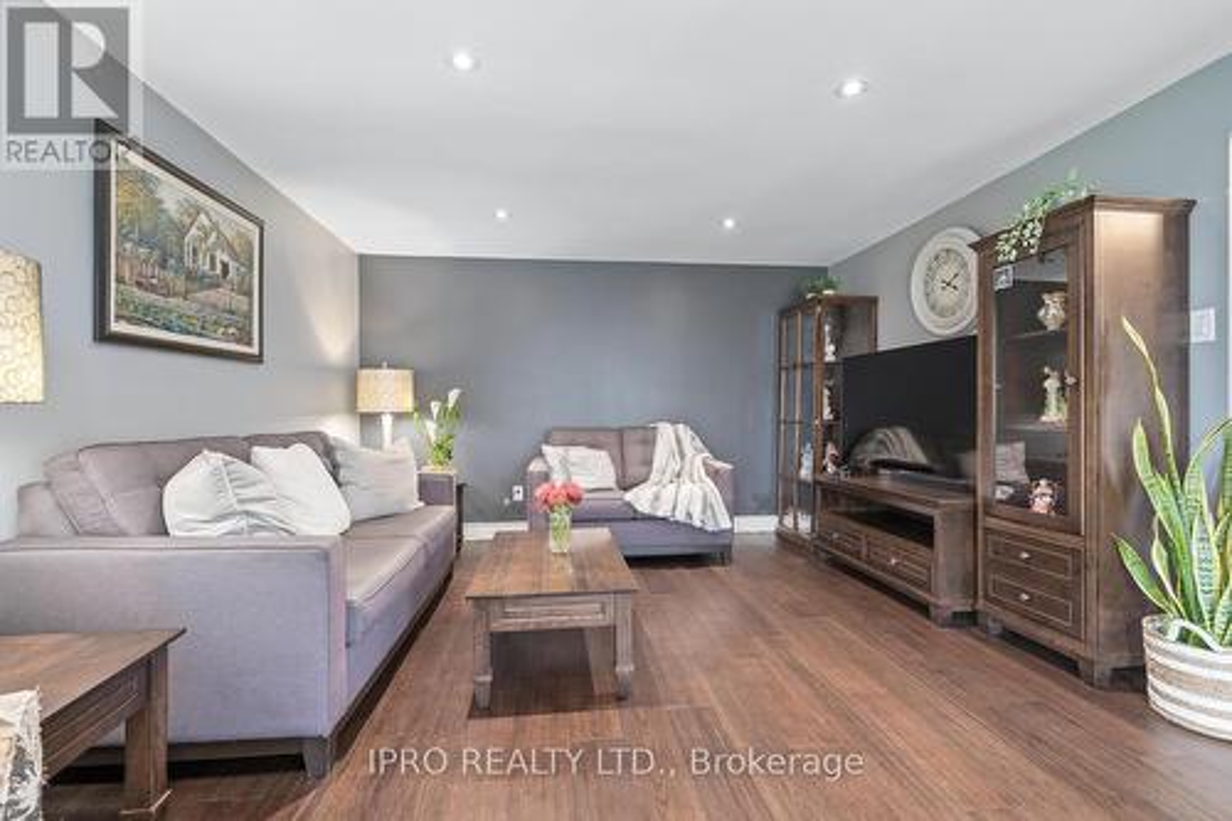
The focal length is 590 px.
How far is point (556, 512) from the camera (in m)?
2.658
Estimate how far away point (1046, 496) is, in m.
2.490
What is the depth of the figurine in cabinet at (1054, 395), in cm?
251.0
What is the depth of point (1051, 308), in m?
2.479
